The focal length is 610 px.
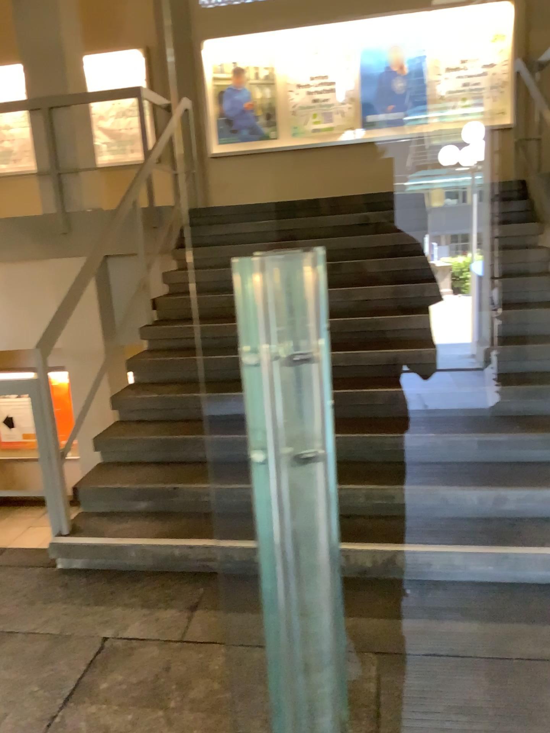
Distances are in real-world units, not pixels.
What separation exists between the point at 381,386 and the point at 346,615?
118 centimetres

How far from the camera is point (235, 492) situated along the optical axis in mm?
3018

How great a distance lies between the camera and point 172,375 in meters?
3.83

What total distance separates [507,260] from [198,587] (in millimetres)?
3012

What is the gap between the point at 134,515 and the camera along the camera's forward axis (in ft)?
10.4

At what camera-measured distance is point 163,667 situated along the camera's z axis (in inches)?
88.6

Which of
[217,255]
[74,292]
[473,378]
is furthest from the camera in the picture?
[217,255]

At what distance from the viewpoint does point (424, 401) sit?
11.0 ft

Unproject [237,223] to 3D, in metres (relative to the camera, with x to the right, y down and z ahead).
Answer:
(-0.29, -1.09, 4.92)

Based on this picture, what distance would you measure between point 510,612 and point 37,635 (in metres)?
1.92

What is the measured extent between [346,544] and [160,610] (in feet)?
2.83

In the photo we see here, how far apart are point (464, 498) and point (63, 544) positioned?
1.92 m

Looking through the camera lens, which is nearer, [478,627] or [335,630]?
[335,630]

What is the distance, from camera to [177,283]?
14.9ft

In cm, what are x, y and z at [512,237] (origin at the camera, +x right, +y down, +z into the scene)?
(176, -89, 446)

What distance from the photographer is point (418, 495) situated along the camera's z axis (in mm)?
2914

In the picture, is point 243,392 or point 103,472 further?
point 103,472

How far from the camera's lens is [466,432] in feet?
10.4

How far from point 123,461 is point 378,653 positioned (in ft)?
5.88

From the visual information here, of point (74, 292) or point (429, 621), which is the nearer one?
point (429, 621)

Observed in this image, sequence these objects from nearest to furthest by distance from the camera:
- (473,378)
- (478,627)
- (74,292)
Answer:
(478,627) → (74,292) → (473,378)

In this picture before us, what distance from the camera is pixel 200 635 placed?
2408 mm

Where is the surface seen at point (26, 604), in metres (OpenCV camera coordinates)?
(-1.10, 1.09, 2.70)
